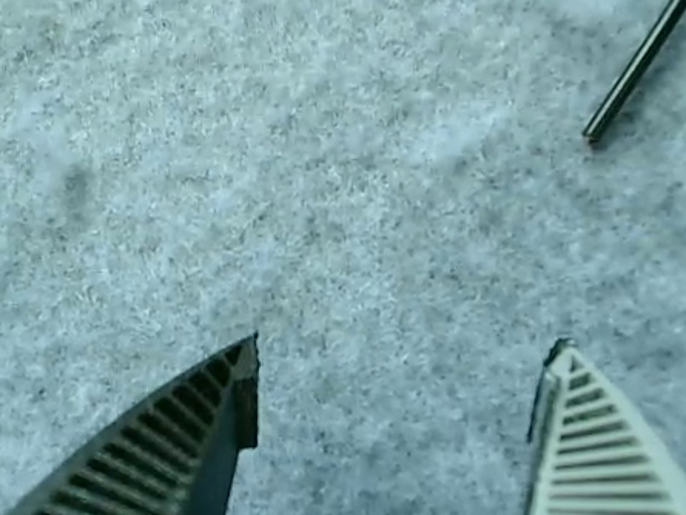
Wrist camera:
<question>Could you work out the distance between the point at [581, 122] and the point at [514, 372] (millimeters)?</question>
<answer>I get 52 mm.</answer>
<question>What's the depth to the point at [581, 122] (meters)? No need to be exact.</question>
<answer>The point at [581, 122] sits about 0.14 m away.</answer>
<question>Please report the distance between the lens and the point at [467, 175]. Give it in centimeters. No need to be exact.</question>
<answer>It's roughly 15 cm from the lens.</answer>
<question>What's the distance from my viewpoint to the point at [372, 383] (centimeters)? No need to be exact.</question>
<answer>I'd say 14 cm.</answer>
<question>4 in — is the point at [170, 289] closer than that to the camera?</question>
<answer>no</answer>
